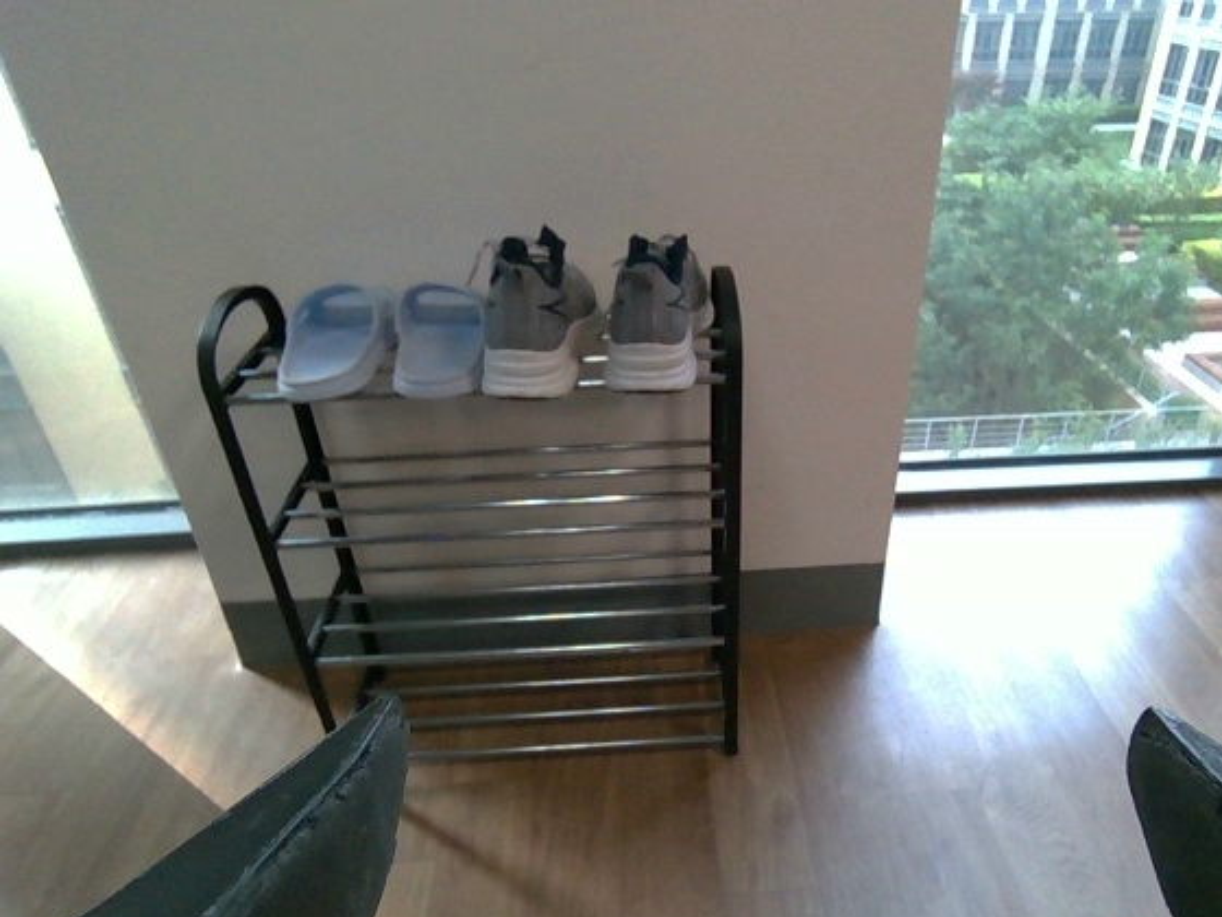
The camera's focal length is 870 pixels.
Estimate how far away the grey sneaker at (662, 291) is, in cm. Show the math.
Actual span ≈ 13.6 cm
Edge pixels: (655, 390), (667, 236)
Apparent span = √((667 - 655)² + (390 - 236)²) = 154 px
Distance from the camera = focal length × actual span / apparent span = 870 × 13.6 / 154 = 76.8 cm
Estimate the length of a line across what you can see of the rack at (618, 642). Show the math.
Actual span ≈ 50.2 cm
Edge pixels: (248, 521), (739, 510)
Apparent span = √((739 - 248)² + (521 - 510)²) = 491 px
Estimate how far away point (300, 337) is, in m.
0.790
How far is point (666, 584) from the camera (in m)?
1.166
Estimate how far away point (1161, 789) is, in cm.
9.3
